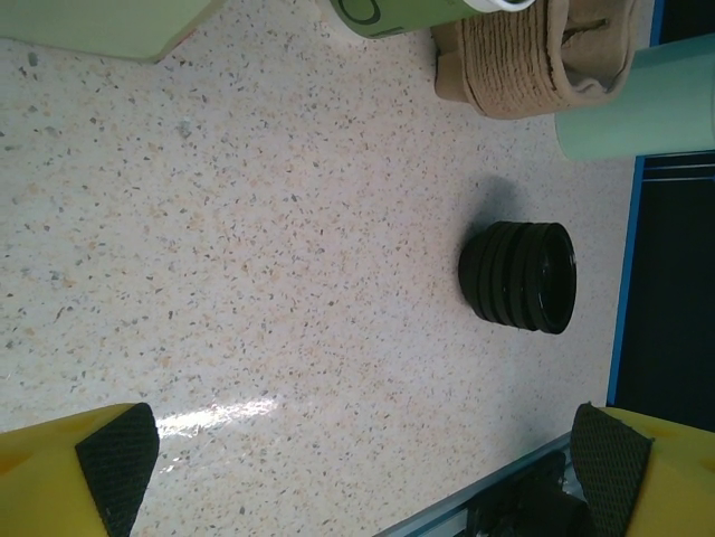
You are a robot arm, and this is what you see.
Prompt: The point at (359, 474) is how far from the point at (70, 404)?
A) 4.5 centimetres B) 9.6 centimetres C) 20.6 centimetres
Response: C

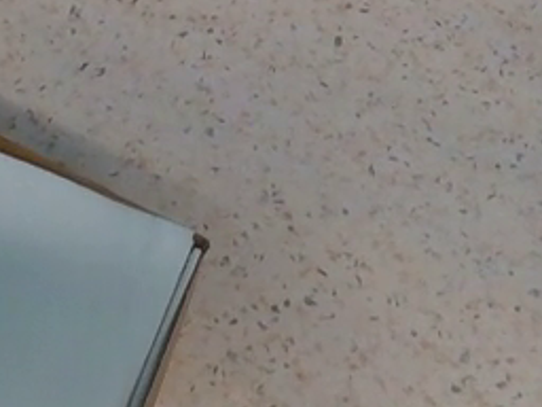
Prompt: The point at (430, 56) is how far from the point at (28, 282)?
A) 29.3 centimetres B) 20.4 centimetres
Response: B

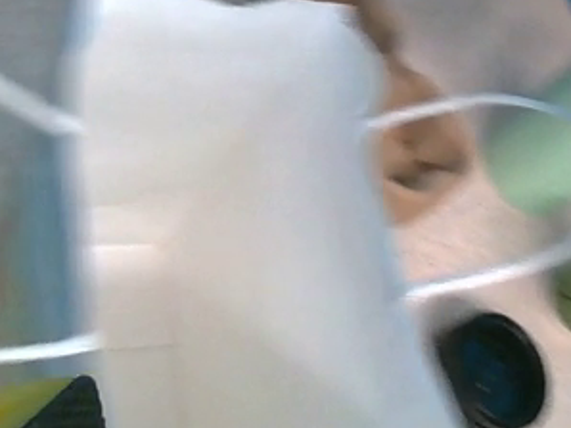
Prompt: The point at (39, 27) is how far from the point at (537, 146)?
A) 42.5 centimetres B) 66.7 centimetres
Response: A

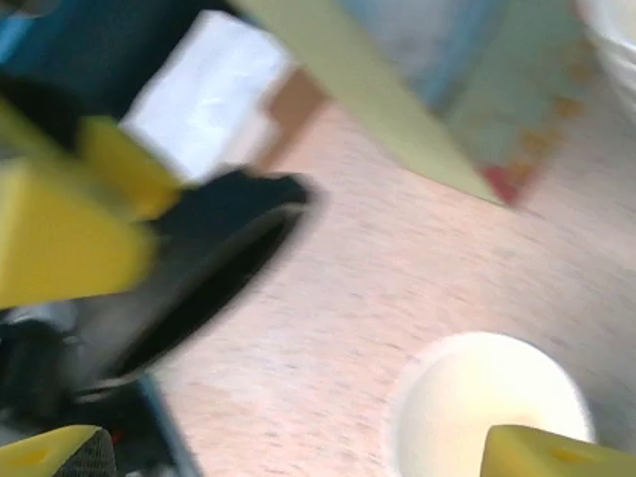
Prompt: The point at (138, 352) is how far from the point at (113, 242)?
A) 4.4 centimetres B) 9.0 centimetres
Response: A

